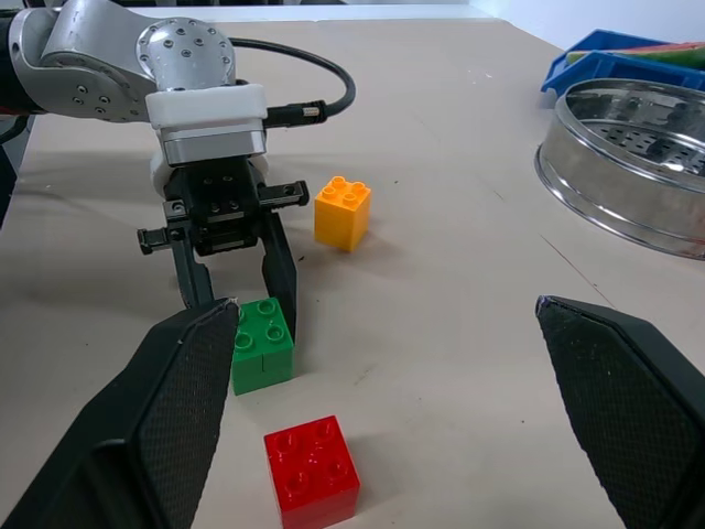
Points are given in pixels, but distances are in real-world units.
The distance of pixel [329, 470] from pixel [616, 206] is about 32 centimetres.
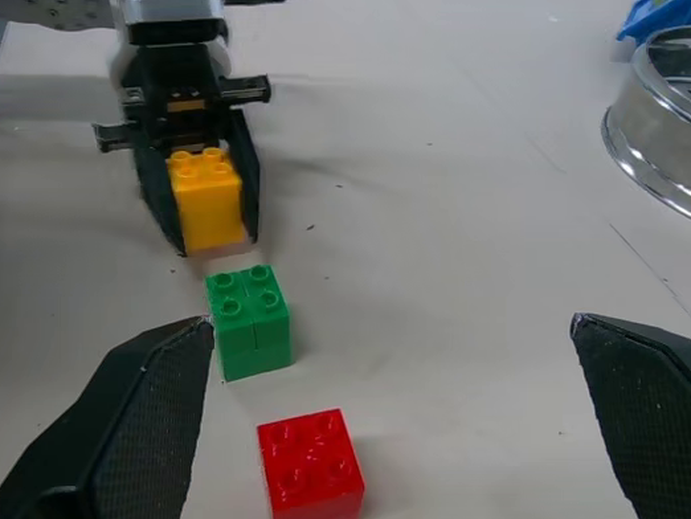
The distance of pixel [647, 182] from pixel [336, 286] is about 25 centimetres.
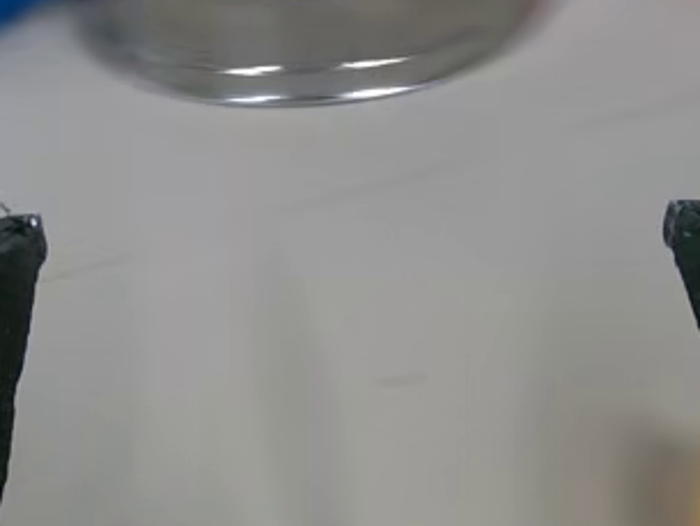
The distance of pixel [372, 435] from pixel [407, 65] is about 17 centimetres.
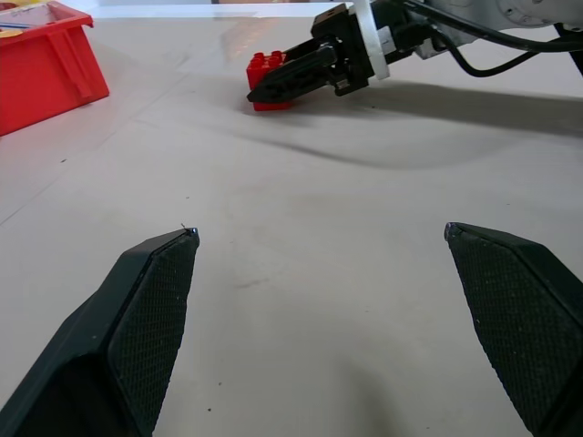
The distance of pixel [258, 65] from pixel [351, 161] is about 12 centimetres.
